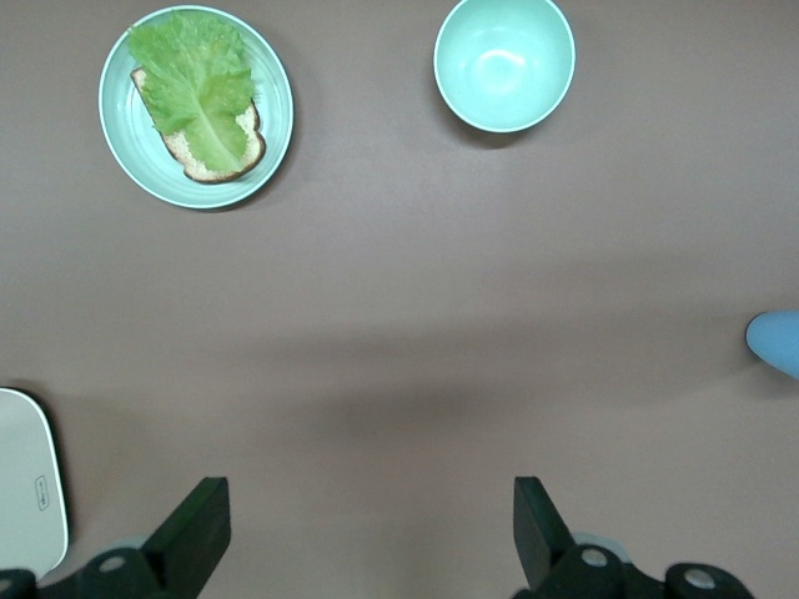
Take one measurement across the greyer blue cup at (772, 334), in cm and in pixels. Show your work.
Real size ≈ 6.0 cm
Edges: (772, 312), (772, 365)
Apparent size = 365 − 312 = 53 px
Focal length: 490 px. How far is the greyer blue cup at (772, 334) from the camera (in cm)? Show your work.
Depth = focal length × real size ÷ apparent size = 490 × 6.0 ÷ 53 = 55.5 cm
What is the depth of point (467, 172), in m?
0.53
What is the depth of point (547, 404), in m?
0.57
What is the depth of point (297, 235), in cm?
53.8
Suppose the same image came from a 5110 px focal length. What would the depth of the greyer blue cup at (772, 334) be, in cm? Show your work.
Depth = focal length × real size ÷ apparent size = 5110 × 6.0 ÷ 53 = 578.5 cm
